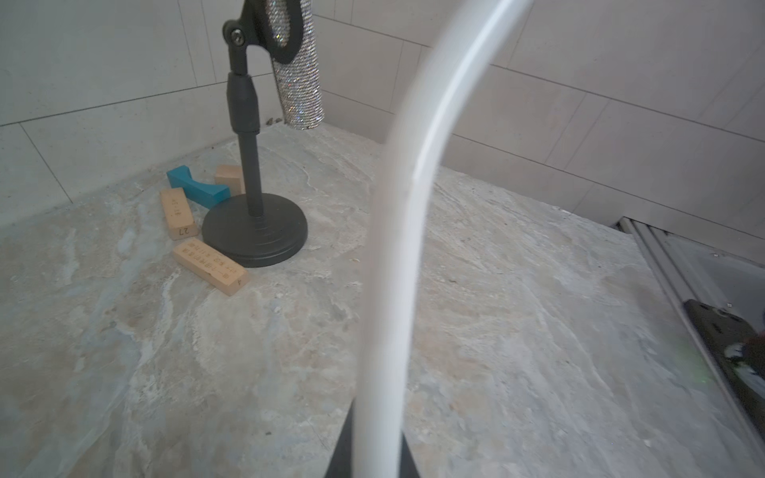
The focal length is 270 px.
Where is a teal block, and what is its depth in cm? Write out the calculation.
Location: (205, 194)
Endpoints: (167, 172), (223, 200)
Size in pixels = √((223 - 167)² + (200 - 172)²) = 63 px
True size ≈ 7.5 cm
Depth = focal length × true size / size in pixels = 270 × 7.5 / 63 = 32.1 cm
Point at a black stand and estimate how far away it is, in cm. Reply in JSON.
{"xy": [256, 226], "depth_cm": 29.6}
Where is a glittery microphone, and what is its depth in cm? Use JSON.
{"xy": [296, 75], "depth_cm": 21.8}
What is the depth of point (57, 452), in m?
0.156
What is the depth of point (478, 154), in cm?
56.3
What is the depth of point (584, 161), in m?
0.507
